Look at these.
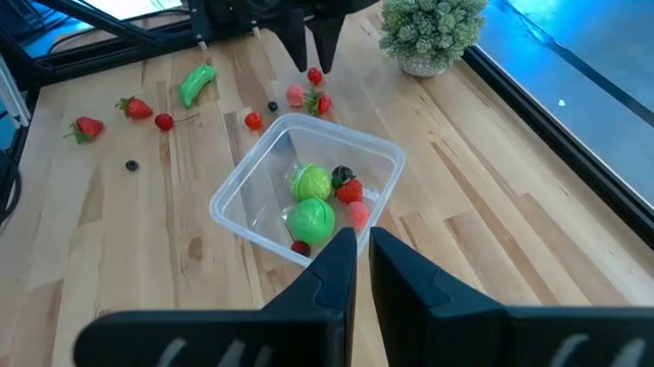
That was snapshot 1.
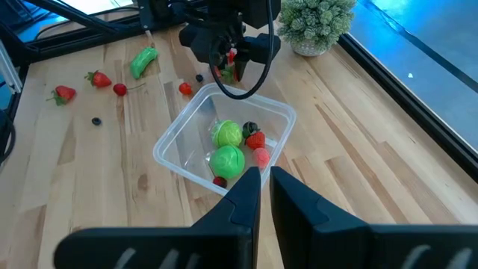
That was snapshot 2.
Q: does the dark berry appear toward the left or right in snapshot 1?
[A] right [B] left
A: B
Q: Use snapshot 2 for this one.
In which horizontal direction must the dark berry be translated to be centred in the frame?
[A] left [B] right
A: B
